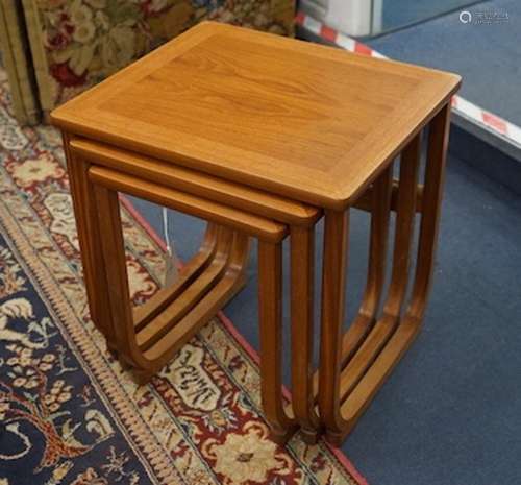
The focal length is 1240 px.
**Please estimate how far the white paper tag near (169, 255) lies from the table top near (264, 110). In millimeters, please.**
~560 mm

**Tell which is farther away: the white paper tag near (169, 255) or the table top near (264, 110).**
The farther one is the white paper tag.

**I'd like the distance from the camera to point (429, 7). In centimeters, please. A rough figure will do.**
342 cm.

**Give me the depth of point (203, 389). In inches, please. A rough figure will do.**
It's roughly 90 in from the lens.

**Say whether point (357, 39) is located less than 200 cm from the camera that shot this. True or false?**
False

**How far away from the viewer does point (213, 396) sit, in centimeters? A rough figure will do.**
227 cm.

